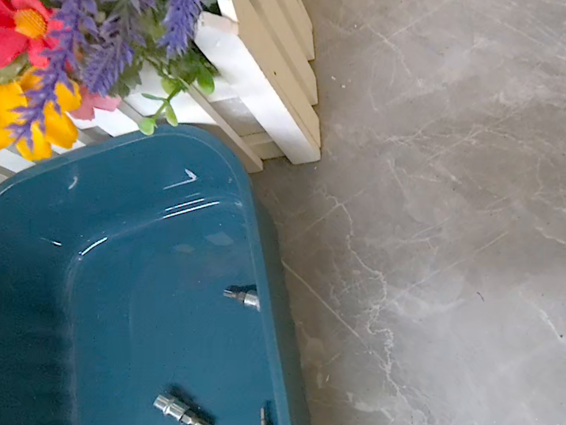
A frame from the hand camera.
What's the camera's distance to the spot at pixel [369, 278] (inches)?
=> I'd estimate 11.0 in.
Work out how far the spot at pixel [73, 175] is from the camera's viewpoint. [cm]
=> Depth: 29.5 cm.
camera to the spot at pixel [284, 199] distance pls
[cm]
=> Roughly 31.4 cm from the viewpoint.
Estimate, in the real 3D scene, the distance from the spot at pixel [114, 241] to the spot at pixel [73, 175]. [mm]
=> Roughly 58 mm in a straight line.
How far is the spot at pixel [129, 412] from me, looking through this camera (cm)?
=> About 30.5 cm from the camera.
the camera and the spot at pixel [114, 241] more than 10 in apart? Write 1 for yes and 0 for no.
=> 1
